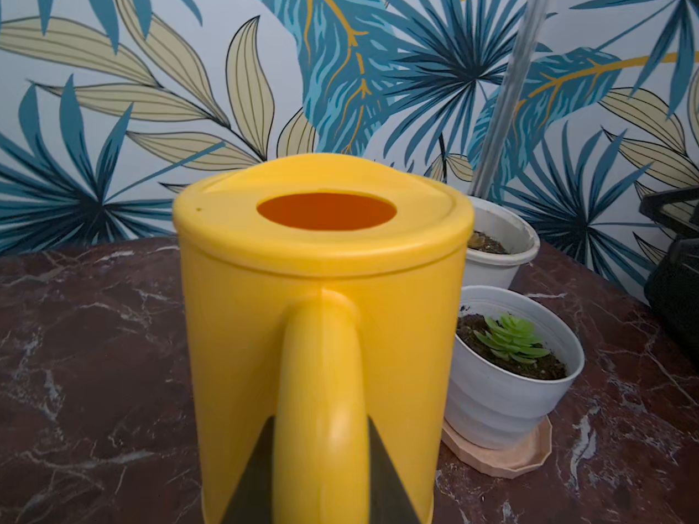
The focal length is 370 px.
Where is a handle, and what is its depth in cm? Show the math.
Pixel: (323, 424)
Opposite edges: (276, 421), (367, 421)
Apparent span = 367 − 276 = 91 px
Physical span ≈ 1.5 cm
Depth = focal length × physical span / apparent span = 370 × 1.5 / 91 = 6.1 cm
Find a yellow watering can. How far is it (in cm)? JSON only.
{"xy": [323, 242], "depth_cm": 8.3}
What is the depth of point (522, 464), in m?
0.381
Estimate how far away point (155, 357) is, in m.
0.441
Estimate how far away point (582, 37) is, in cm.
75.9
